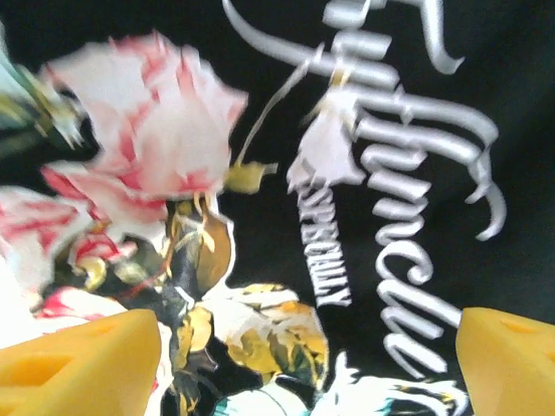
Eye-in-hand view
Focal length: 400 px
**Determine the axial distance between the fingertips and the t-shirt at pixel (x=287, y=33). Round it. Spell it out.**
Six centimetres

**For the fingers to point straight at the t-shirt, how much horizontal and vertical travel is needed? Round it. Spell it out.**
One centimetre to the left, then six centimetres up

